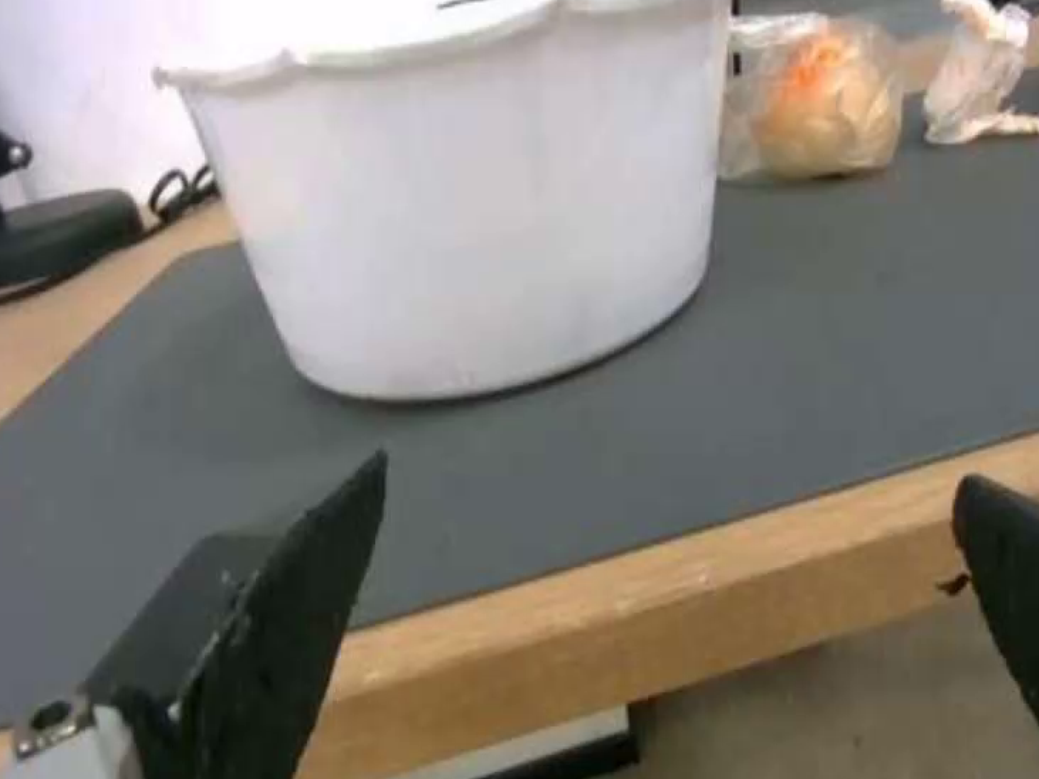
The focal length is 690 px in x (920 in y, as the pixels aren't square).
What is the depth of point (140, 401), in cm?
28.3
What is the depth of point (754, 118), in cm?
38.4
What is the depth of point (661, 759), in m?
1.112
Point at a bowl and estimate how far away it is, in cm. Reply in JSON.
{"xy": [479, 191], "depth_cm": 20.2}
